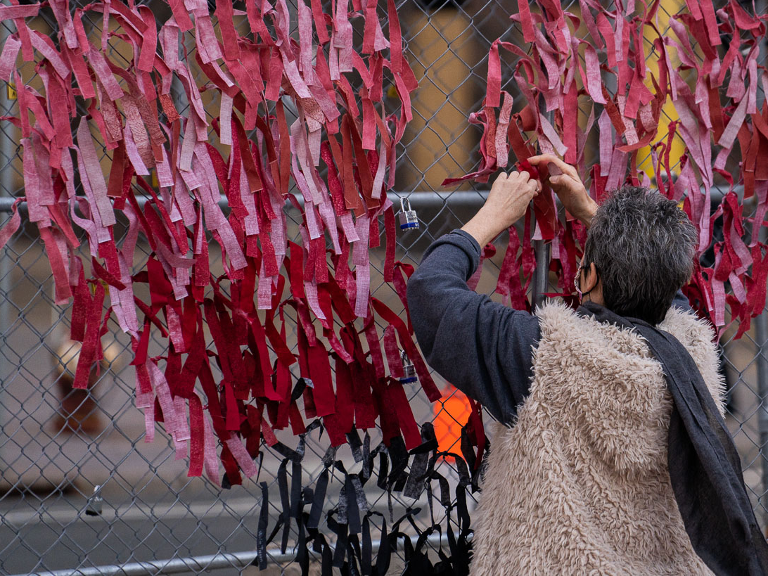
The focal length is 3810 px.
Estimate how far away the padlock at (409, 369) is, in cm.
681.8
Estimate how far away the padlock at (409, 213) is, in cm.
673.7
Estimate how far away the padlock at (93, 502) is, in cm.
690.2
